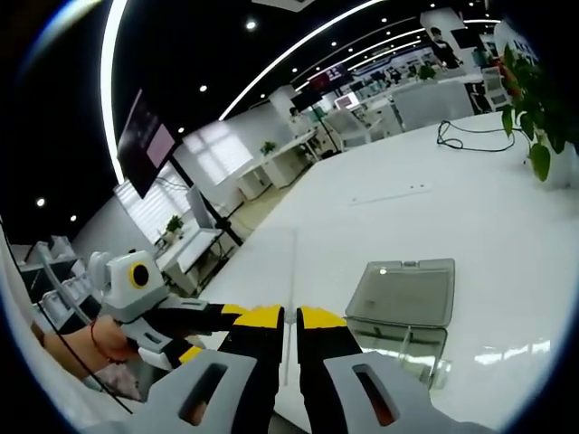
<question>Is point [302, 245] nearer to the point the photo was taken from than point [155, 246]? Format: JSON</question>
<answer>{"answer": true}</answer>
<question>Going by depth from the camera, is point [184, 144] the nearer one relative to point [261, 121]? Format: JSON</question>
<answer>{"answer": true}</answer>
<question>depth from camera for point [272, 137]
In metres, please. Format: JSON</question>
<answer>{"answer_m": 5.98}</answer>
